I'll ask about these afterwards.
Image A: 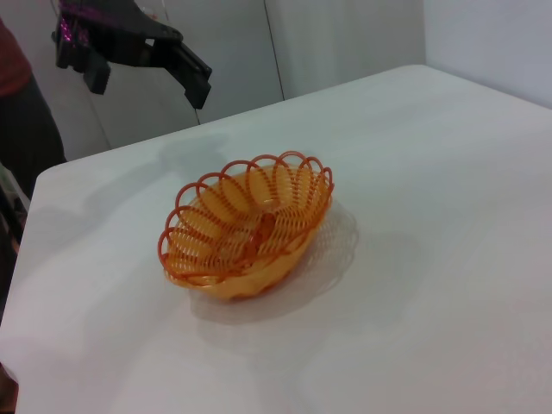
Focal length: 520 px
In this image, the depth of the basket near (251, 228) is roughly 48 cm.
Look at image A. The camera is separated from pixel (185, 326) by 40 cm.
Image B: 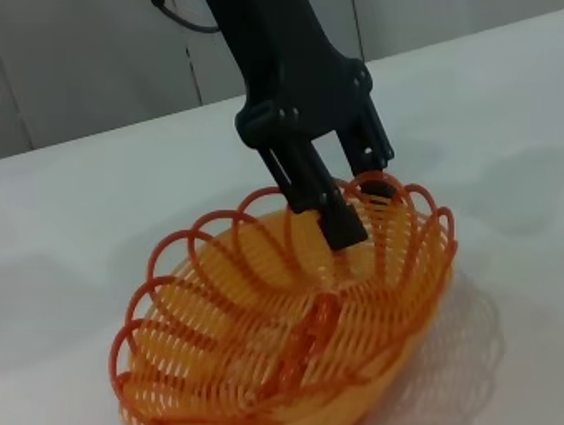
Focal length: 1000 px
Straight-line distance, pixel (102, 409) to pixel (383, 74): 41 cm.
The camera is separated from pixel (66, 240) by 61 cm.
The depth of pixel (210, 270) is 47 cm.
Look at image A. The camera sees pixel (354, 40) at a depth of 129 cm.
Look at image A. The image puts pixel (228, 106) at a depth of 221 cm.
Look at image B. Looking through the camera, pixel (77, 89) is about 224 cm away.
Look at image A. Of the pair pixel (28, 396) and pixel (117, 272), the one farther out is pixel (117, 272).
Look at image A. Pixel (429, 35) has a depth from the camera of 83 cm.
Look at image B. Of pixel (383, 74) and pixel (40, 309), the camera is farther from pixel (383, 74).
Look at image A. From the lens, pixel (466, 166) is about 54 cm away.
